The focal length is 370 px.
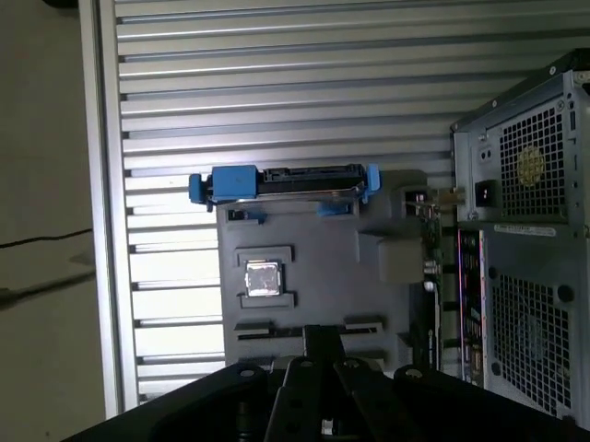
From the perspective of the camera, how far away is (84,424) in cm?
117.3

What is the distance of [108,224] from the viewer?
1.251ft

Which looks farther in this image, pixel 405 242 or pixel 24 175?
pixel 24 175

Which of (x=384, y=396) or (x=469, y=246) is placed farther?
(x=469, y=246)

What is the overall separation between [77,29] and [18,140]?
40.8cm

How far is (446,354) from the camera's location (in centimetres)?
38.1

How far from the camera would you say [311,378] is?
0.339 feet

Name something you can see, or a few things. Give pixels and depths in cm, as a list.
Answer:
- ram [288, 332]: 36.6 cm

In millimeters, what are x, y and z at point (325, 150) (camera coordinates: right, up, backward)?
(31, 77, -376)

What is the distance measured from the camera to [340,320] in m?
0.372

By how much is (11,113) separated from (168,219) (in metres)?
1.169

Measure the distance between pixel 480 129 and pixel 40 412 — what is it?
58.77 inches

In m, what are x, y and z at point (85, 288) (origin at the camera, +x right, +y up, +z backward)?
(-0.673, -0.204, -1.157)

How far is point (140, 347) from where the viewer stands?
0.382m

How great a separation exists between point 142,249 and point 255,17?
269 millimetres

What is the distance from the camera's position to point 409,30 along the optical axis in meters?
0.373

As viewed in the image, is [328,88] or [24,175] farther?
[24,175]

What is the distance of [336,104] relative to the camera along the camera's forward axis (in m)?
0.376
